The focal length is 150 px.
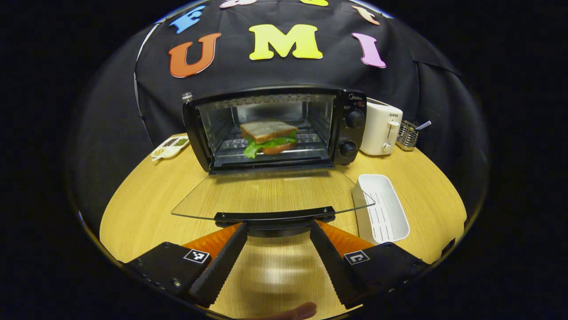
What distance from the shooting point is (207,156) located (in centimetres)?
27.1

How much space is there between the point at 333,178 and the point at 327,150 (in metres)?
0.068

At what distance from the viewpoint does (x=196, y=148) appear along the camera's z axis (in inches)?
9.78

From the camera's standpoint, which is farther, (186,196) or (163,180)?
(163,180)

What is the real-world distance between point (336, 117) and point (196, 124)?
0.832 ft

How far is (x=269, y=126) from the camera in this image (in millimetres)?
289

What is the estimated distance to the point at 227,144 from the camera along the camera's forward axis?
1.071ft

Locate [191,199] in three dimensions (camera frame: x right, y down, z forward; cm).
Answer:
(-19.3, 9.3, 24.1)

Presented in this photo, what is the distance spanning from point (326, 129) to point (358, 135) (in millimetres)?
66

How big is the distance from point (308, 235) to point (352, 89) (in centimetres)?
27.8

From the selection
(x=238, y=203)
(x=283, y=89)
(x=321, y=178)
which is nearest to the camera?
(x=283, y=89)

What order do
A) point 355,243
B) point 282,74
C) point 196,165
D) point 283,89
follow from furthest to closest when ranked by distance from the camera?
point 282,74, point 196,165, point 283,89, point 355,243

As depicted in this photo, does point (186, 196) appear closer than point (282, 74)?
Yes

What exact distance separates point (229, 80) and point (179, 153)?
43.6 centimetres

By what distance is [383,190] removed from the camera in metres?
0.218

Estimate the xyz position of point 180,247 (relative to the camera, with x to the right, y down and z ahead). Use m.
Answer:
(-0.074, 0.071, 0.062)

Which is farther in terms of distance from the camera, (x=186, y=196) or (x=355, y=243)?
(x=186, y=196)

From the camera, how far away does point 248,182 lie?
28.5cm

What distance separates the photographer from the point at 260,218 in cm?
14.0

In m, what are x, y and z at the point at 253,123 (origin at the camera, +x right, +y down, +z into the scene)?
(-0.070, -0.097, 0.316)

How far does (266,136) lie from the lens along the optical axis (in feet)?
0.851

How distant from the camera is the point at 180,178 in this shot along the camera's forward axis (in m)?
0.297

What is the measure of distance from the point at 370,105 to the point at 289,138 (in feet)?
0.725
